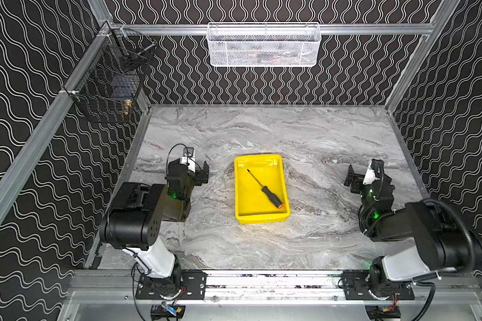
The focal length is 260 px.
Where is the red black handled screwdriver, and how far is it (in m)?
(271, 197), 0.918 m
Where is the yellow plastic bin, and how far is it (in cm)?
(260, 192), 94.4 cm
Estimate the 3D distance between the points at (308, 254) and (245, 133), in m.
0.540
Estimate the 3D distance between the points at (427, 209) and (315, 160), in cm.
54.1
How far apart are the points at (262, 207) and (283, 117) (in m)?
0.457
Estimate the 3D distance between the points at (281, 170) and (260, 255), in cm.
29.0
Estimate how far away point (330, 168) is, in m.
1.020
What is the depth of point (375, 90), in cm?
120.4
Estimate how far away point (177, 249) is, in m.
0.830
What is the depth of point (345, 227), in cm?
87.1
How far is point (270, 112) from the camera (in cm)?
121.7
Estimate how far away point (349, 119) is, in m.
1.184
